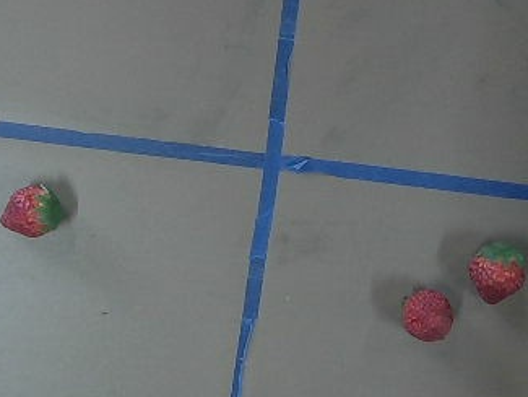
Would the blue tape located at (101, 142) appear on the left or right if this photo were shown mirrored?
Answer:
right
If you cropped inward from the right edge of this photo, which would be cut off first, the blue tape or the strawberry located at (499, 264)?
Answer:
the strawberry
